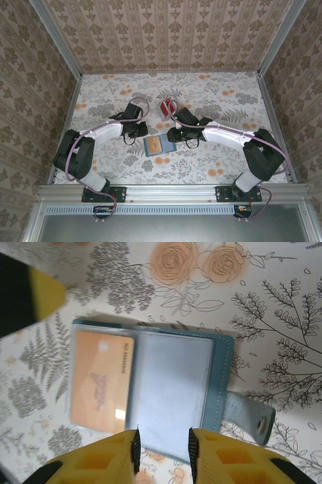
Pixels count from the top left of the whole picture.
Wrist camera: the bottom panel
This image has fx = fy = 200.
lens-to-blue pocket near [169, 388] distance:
0.165 m
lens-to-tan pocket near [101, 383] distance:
0.172 m
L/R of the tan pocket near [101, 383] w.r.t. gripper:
left
